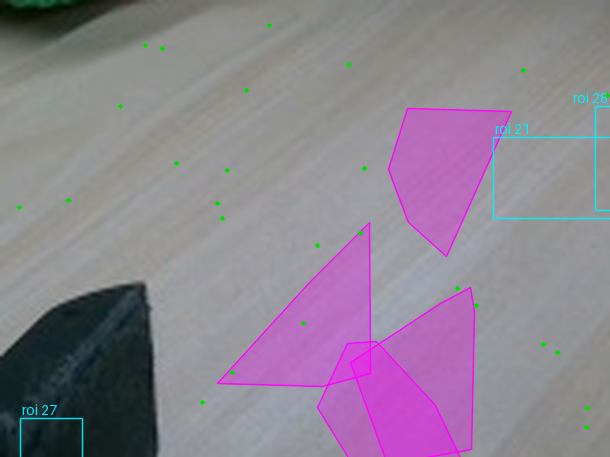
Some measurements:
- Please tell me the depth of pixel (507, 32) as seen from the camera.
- 0.24 m
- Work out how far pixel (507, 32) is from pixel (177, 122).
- 0.10 m
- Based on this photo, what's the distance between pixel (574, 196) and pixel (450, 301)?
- 0.05 m
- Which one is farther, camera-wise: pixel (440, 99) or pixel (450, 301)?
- pixel (440, 99)
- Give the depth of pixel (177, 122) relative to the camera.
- 0.21 m
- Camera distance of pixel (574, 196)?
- 0.19 m
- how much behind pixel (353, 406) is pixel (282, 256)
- 0.03 m
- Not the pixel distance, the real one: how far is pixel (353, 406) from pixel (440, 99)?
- 0.10 m
